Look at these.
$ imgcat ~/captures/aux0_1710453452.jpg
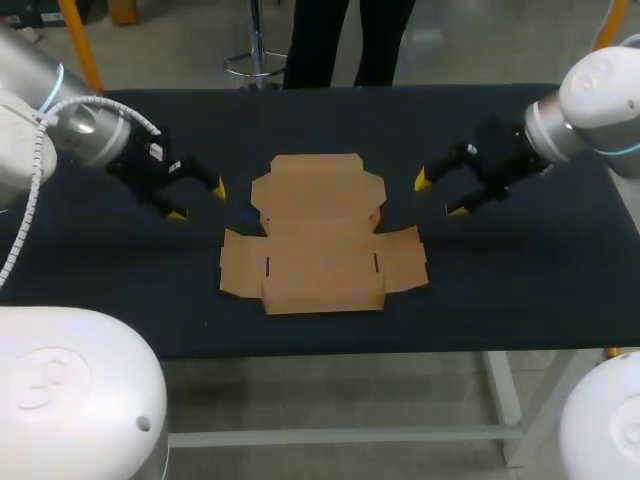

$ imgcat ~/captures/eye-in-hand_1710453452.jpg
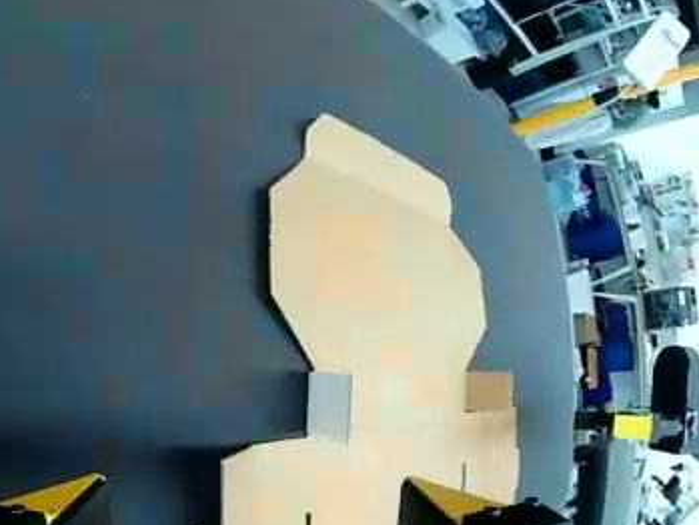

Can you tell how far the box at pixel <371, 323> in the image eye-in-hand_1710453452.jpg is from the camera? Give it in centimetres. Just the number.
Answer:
28.6
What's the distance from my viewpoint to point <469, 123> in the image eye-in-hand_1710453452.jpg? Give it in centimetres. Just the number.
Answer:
54.5
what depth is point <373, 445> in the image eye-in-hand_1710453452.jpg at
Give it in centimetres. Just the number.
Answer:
26.4
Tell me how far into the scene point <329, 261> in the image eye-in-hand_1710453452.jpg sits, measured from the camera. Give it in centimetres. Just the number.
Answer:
26.9
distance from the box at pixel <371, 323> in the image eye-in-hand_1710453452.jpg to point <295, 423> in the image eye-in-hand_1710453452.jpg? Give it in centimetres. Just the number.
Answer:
9.1
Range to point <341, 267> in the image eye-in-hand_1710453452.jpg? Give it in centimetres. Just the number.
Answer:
27.7
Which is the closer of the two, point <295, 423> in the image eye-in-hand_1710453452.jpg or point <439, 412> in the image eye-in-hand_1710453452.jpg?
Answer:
point <295, 423> in the image eye-in-hand_1710453452.jpg
